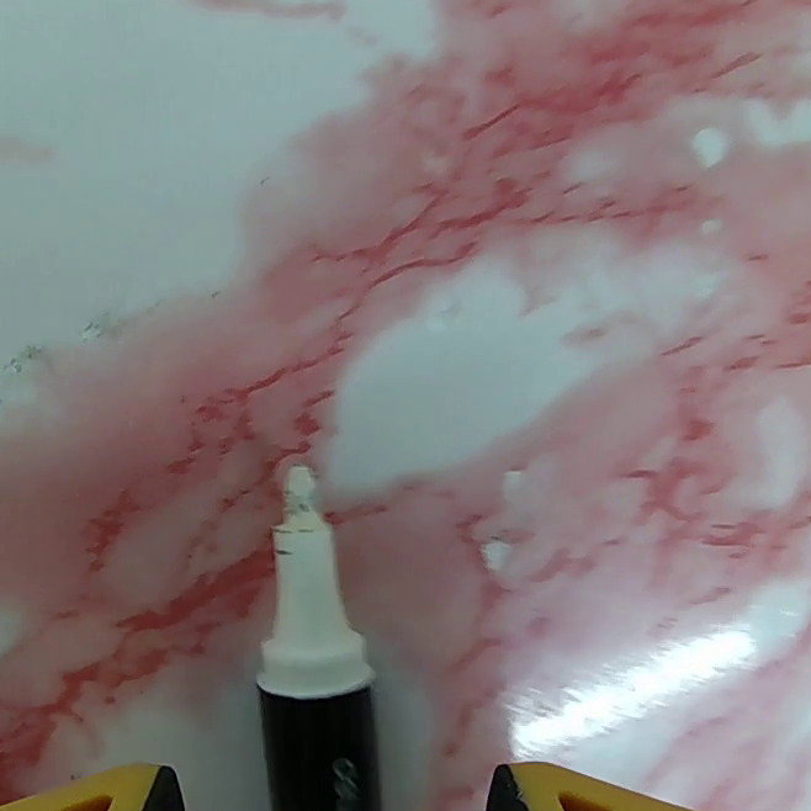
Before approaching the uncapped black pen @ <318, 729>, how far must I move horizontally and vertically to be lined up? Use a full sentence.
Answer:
The lateral and vertical move bringing the gripper in line with the uncapped black pen @ <318, 729> is 4 millimetres to the right and 3 millimetres up.
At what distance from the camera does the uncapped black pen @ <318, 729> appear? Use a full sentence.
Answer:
The distance between the lens and the uncapped black pen @ <318, 729> is 95 millimetres.
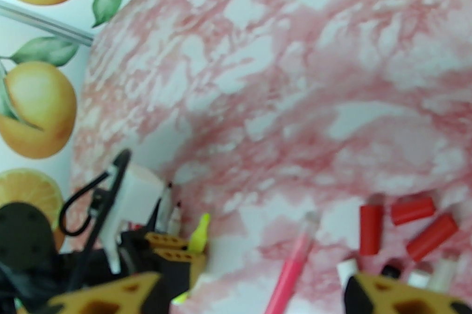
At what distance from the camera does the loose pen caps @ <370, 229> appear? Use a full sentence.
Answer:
The distance between the lens and the loose pen caps @ <370, 229> is 206 millimetres.
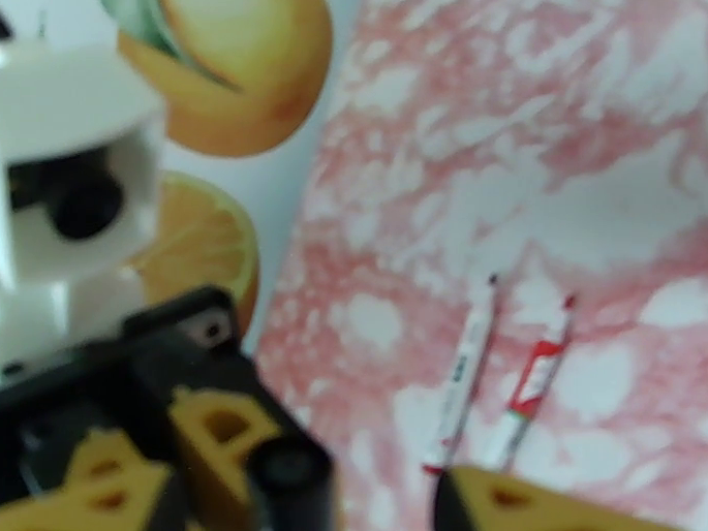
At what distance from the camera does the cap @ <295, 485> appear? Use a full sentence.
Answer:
The distance between the lens and the cap @ <295, 485> is 95 millimetres.
